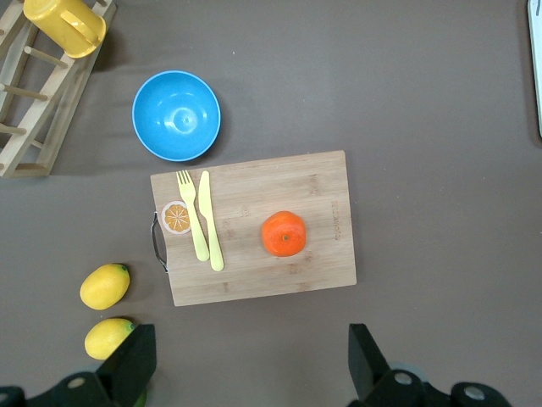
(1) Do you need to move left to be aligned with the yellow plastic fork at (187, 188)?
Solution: Yep.
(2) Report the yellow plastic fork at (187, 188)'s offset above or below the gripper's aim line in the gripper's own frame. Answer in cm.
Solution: Up: 5.9 centimetres.
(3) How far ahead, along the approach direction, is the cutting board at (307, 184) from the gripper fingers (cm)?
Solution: Around 39.5 centimetres.
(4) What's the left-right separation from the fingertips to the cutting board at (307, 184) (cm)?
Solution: Right: 6.7 centimetres.
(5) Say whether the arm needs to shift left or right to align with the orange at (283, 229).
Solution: Right.
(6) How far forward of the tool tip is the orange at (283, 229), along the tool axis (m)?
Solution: Around 0.341 metres.
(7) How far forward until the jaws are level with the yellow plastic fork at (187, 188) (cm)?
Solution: Around 38.8 centimetres.
